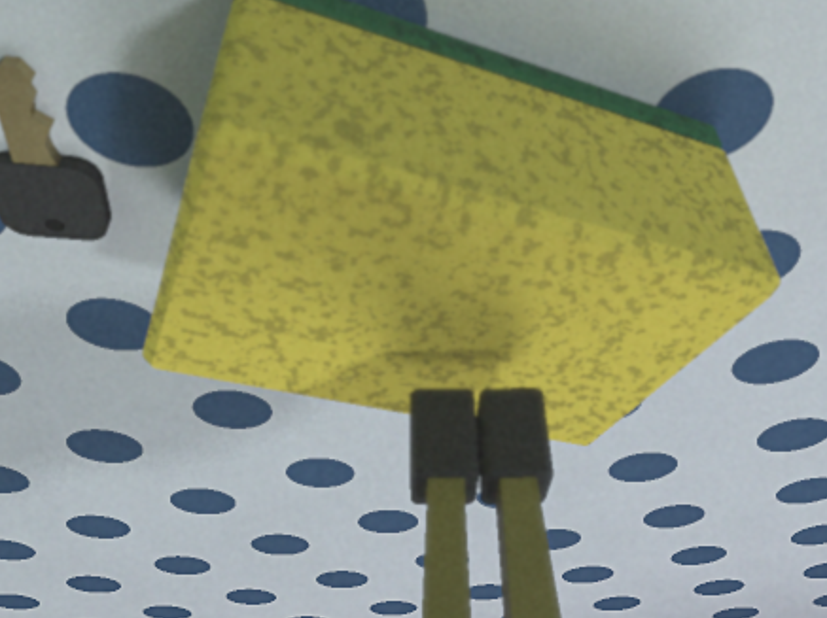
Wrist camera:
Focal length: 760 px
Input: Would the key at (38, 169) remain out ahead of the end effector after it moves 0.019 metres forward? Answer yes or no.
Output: yes
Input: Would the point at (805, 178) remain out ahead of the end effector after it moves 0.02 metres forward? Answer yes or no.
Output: yes
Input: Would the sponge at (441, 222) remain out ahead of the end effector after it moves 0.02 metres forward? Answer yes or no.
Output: no
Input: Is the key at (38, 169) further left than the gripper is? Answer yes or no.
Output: yes
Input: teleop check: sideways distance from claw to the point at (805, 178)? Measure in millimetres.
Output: Probably 71 millimetres right.
